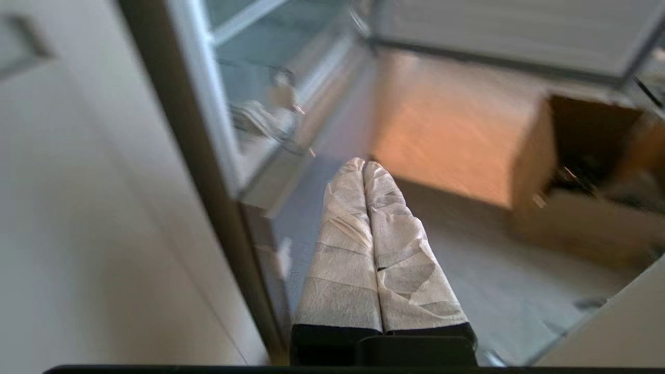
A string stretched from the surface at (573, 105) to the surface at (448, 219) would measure 0.67 m.
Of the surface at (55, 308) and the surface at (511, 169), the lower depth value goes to the surface at (55, 308).
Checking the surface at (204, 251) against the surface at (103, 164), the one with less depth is the surface at (103, 164).
